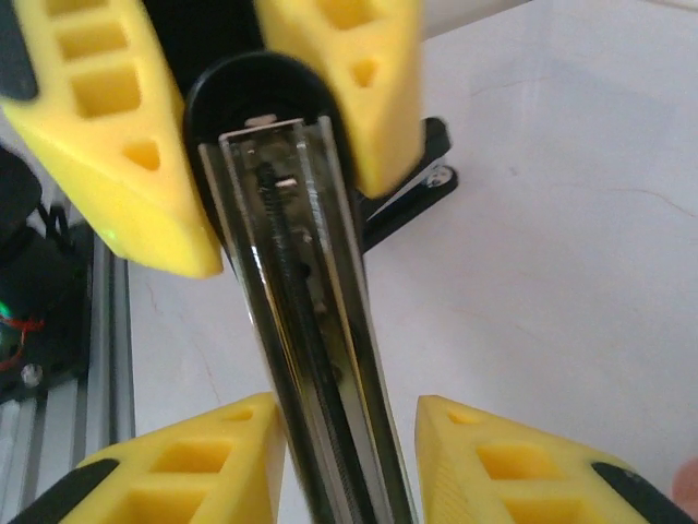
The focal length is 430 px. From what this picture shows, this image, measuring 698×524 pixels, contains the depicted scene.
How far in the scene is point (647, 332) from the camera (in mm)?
251

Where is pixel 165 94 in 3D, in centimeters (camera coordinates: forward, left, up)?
(6.9, 2.9, 2.7)

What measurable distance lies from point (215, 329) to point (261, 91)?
0.27 meters

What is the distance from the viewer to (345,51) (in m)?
0.07

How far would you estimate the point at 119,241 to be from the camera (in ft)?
0.25

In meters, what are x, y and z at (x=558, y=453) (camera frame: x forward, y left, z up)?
(0.066, -0.033, -0.030)

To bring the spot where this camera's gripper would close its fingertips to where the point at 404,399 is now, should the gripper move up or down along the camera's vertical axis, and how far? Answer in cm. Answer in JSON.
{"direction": "down", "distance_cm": 4.7}

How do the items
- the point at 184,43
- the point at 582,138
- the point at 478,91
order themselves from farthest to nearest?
the point at 478,91 → the point at 582,138 → the point at 184,43

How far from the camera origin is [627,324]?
0.26m

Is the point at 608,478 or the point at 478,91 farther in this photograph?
the point at 478,91

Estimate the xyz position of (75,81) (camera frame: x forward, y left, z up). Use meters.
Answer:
(0.069, 0.044, 0.029)

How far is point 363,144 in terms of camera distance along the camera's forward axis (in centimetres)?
6.8

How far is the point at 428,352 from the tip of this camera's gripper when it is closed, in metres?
0.19

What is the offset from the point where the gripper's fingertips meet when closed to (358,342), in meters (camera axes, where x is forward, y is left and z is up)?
(-0.017, -0.001, 0.019)

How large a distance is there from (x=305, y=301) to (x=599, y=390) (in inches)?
8.92

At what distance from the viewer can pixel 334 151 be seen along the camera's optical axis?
0.226 feet

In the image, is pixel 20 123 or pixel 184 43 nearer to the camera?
pixel 20 123

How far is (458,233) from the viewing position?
337mm

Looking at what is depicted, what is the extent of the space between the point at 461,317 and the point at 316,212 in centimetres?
23.3

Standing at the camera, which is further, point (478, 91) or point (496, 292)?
point (478, 91)

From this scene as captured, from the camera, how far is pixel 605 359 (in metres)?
0.24

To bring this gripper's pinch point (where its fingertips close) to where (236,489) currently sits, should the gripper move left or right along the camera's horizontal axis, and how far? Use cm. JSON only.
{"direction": "left", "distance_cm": 1.6}

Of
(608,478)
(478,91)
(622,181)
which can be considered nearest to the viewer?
(608,478)

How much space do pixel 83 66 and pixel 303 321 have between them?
56mm

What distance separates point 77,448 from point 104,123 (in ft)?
0.94

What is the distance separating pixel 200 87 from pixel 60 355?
1.080ft

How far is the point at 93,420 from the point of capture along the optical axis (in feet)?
0.94
